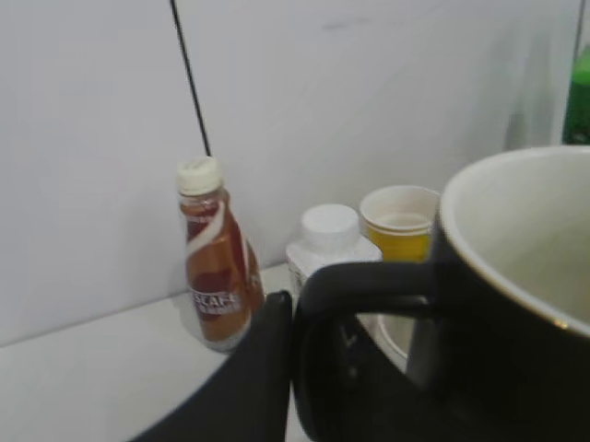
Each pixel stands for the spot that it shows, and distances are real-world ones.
dist the spot at (431, 318) to the spot at (522, 343): 2.0 centimetres.
depth at the spot at (282, 76): 40.6 centimetres.
spatial distance the spot at (207, 197) to the spot at (90, 63): 14.3 centimetres.
measured depth of the spot at (431, 318): 9.1 centimetres.
